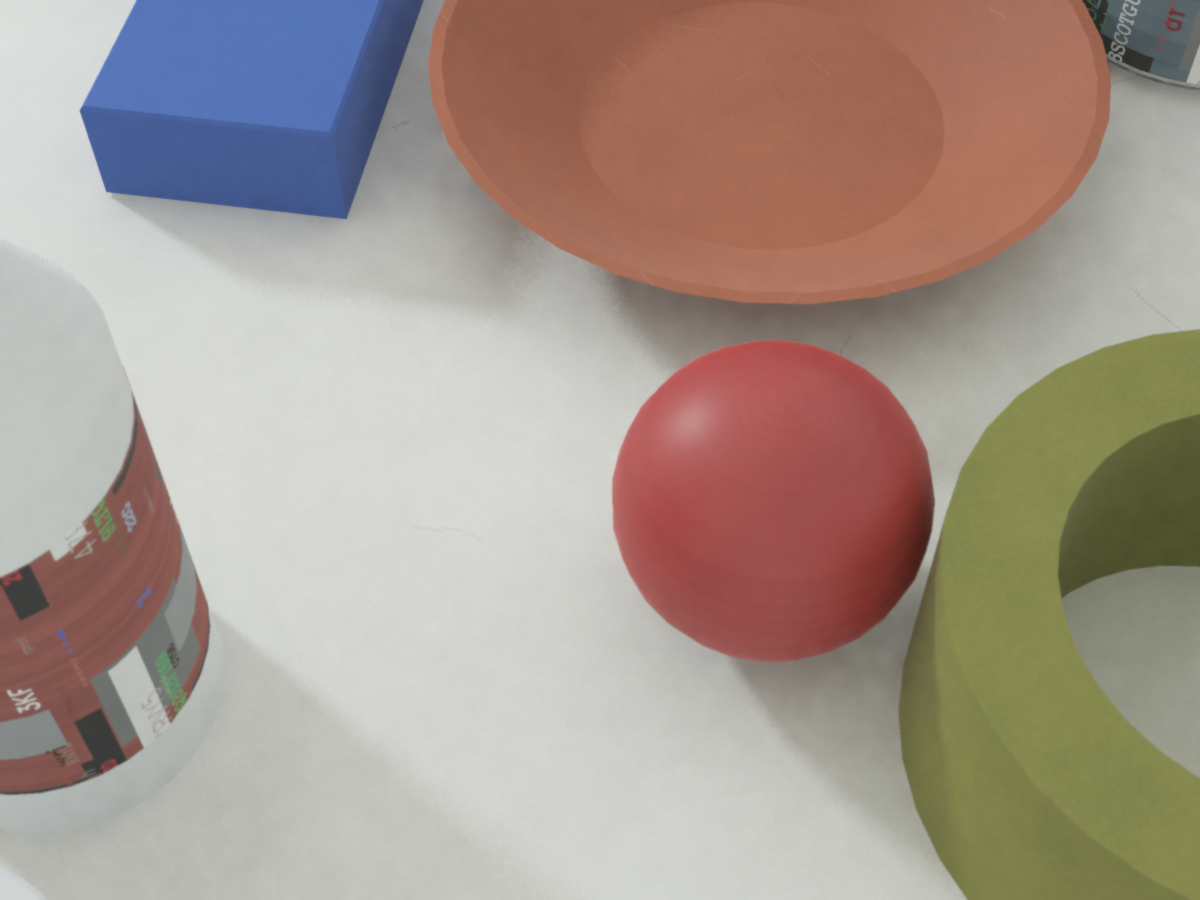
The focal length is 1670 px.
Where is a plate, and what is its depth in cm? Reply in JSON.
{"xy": [774, 133], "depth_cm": 39.0}
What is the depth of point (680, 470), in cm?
27.5
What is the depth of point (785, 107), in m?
0.40
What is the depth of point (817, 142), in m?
0.39
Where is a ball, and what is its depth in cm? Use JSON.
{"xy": [772, 501], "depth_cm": 26.8}
